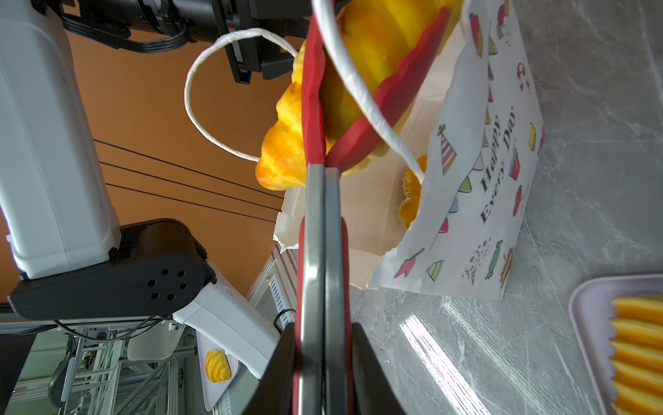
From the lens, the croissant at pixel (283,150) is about 11.6 cm away.
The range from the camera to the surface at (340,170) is 9.5 cm.
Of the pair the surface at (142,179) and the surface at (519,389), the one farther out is the surface at (142,179).
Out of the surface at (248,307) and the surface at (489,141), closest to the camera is the surface at (489,141).
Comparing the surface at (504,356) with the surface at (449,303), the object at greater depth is the surface at (449,303).
